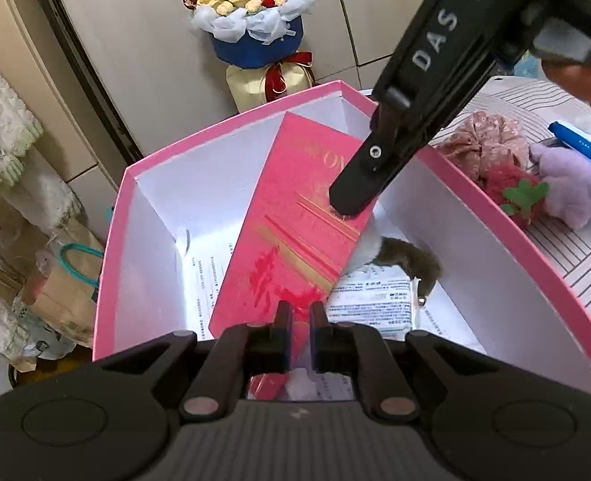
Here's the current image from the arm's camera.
camera-to-surface at (354, 271) distance (mm): 245
the lilac plush located at (572, 187) depth (from camera) (mm): 219
camera range to the strawberry plush located at (514, 191) (mm): 235
nearest to cam (the flower bouquet located at (253, 29)|the pink box located at (518, 243)): pink box
